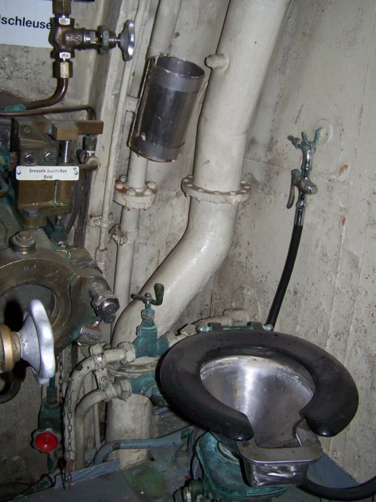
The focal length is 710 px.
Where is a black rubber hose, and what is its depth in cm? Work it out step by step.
Position in the image: (285, 275)
Edges: (270, 324), (300, 225)
Size in the image = √((300 - 270)² + (324 - 225)²) = 103 px
Physical size ≈ 26.2 cm
Distance from the camera = focal length · physical size / size in the image = 710 · 26.2 / 103 = 180.6 cm
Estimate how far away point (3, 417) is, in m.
2.08
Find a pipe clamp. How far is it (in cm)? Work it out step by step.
Position in the image: (216, 194)
Edges: (182, 188), (249, 197)
Size in the image = √((249 - 182)² + (197 - 188)²) = 68 px
Physical size ≈ 17.1 cm
Distance from the camera = focal length · physical size / size in the image = 710 · 17.1 / 68 = 178.5 cm
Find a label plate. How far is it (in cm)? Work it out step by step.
Position in the image: (47, 173)
Edges: (15, 173), (79, 173)
Size in the image = 79 - 15 = 64 px
Physical size ≈ 13.1 cm
Distance from the camera = focal length · physical size / size in the image = 710 · 13.1 / 64 = 145.3 cm
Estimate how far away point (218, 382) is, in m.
1.52
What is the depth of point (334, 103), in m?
1.67
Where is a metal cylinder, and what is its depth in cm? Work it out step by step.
Position in the image: (166, 107)
Edges: (151, 159), (178, 58)
Size in the image = √((178 - 151)² + (159 - 58)²) = 105 px
Physical size ≈ 23.9 cm
Distance from the camera = focal length · physical size / size in the image = 710 · 23.9 / 105 = 161.6 cm
